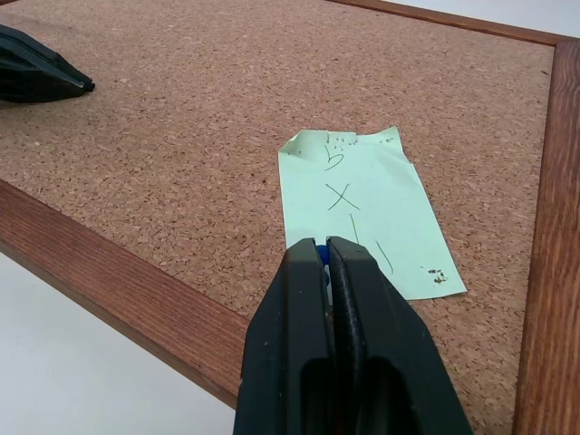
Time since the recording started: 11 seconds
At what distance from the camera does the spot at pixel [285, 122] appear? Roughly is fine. 16 cm.
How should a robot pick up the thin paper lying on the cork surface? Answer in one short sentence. Pinch it gently by a raised edge or corner so it doesn't tear or crumple.
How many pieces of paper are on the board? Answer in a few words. One piece
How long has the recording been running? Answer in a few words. 11 seconds
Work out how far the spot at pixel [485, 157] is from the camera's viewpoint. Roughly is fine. 15 cm.
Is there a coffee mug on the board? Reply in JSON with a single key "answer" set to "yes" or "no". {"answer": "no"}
